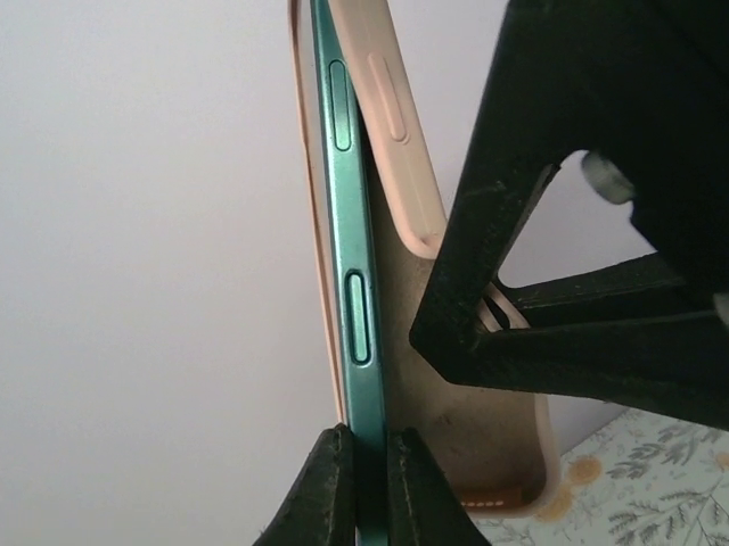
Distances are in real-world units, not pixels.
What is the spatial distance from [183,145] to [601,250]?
1.127ft

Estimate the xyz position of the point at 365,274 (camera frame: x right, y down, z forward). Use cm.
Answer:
(0.0, 0.0, 9.3)

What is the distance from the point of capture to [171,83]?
33.4cm

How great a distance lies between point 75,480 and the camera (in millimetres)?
400

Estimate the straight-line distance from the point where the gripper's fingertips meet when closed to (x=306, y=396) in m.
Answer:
0.326

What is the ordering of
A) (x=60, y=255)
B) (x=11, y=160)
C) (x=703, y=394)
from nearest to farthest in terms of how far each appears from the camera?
1. (x=703, y=394)
2. (x=11, y=160)
3. (x=60, y=255)

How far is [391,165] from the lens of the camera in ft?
0.288

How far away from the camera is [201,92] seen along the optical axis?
1.112 ft

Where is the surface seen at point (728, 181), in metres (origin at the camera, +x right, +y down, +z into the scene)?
(0.030, -0.008, 0.040)

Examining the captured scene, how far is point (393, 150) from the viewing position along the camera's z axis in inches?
3.46

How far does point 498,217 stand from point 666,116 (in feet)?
0.085

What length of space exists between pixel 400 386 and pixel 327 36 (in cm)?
7.5

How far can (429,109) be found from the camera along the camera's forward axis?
14.29 inches

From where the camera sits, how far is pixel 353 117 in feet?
0.303

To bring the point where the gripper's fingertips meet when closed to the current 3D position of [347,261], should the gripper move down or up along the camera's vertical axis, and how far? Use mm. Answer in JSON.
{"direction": "up", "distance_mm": 36}

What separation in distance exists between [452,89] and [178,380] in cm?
30.8

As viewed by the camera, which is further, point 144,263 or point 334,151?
point 144,263

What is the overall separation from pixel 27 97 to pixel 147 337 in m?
0.183

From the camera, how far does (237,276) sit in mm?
376

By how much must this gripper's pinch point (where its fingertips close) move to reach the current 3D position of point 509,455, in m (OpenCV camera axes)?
(0.033, 0.009, 0.021)

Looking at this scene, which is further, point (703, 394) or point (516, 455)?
point (516, 455)

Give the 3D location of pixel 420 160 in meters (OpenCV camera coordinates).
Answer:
(0.010, -0.020, 0.090)

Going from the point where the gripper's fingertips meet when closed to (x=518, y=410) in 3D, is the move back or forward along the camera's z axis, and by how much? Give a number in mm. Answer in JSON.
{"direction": "forward", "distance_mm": 18}

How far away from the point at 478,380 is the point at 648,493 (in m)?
0.372

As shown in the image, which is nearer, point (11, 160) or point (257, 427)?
point (11, 160)

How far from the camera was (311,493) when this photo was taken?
0.065 meters

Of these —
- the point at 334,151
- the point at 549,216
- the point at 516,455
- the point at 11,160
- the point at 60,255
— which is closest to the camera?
the point at 334,151
